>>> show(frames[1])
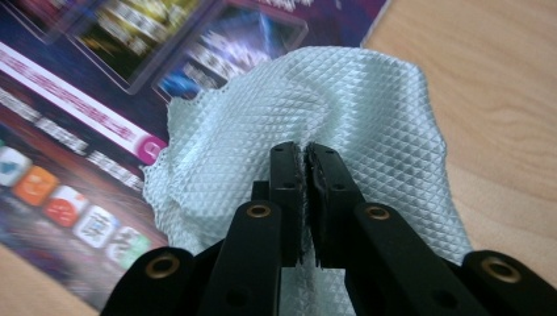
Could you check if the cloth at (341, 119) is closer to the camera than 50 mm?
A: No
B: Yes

A

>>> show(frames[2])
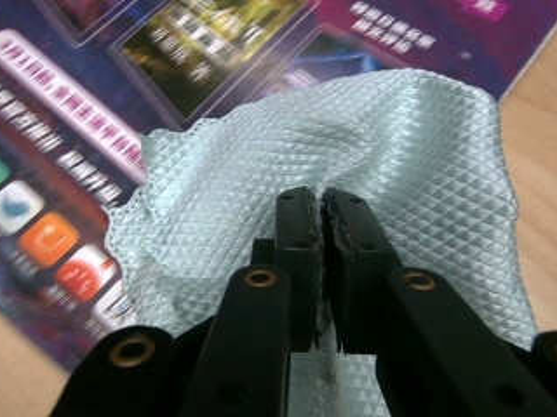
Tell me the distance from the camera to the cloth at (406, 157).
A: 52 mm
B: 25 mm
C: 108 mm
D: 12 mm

C

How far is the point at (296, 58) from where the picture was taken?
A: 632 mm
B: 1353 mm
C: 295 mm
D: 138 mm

D

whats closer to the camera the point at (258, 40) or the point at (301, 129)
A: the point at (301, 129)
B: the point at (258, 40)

A

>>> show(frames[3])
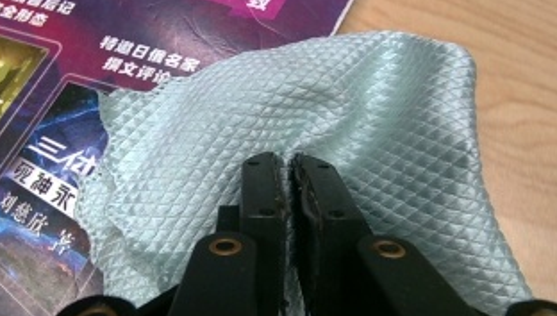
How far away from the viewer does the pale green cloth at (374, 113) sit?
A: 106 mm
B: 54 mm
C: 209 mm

A

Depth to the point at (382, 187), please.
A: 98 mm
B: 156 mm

A

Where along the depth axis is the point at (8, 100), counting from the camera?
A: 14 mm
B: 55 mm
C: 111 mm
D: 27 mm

C

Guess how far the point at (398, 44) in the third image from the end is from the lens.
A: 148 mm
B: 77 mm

A

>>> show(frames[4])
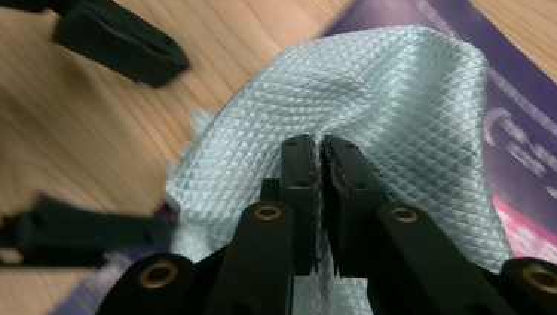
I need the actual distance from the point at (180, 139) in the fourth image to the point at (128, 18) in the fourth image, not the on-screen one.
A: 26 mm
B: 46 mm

B

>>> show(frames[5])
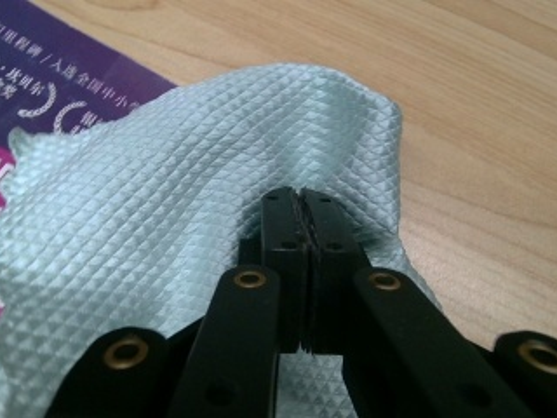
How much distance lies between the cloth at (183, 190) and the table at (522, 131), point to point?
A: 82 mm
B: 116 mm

B

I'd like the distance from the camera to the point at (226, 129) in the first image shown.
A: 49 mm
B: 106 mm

B

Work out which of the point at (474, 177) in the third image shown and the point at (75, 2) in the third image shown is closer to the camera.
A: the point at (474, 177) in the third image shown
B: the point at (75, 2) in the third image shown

A

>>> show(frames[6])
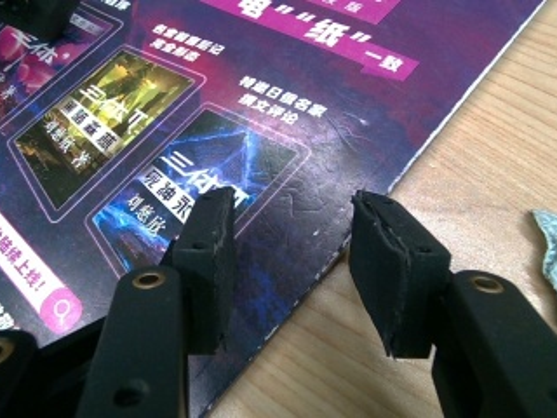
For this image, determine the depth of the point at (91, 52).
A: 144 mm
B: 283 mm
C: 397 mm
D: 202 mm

A

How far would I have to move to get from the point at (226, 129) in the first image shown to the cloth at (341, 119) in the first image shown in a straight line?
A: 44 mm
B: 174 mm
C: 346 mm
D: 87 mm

A

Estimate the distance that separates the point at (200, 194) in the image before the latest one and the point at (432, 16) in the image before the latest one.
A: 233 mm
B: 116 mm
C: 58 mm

B

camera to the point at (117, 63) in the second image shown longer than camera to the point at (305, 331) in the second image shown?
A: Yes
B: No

A

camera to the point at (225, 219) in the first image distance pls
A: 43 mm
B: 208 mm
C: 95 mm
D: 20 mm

C

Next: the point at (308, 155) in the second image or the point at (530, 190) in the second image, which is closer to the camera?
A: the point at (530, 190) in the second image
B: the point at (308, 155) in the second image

B

